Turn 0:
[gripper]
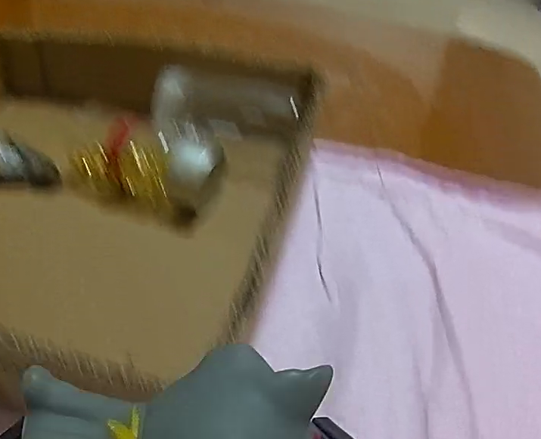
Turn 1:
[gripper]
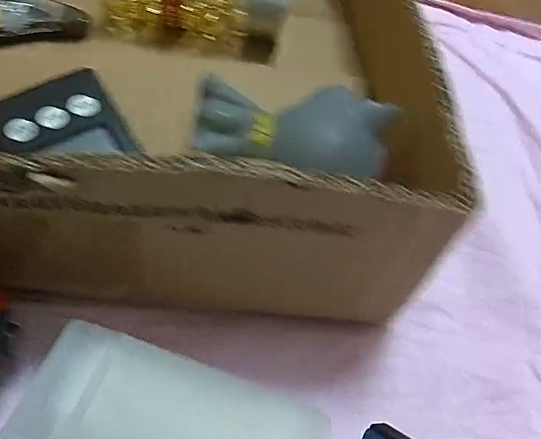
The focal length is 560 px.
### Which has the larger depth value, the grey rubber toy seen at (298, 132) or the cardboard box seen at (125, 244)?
The grey rubber toy.

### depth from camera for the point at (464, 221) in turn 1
About 15.9 cm.

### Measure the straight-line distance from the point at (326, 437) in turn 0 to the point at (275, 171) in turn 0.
About 26.8 cm.

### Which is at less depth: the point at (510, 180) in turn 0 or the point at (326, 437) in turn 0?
The point at (326, 437) in turn 0.

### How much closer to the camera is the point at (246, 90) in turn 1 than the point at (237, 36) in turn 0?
27.0 cm.

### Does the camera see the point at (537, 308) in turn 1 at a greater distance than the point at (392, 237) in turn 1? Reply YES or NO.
YES.

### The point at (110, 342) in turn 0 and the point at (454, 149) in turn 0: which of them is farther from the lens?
The point at (454, 149) in turn 0.

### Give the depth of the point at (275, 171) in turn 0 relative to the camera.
About 37.4 cm.

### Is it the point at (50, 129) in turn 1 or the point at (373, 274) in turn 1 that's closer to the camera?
The point at (373, 274) in turn 1.

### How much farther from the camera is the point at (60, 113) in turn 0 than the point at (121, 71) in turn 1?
14.4 cm.

